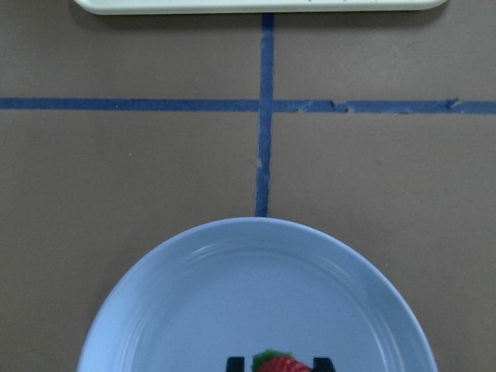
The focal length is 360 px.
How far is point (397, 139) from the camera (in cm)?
25.0
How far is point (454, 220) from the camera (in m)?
0.23
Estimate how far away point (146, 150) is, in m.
0.26
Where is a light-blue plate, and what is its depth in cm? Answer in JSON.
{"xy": [243, 287], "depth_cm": 23.3}
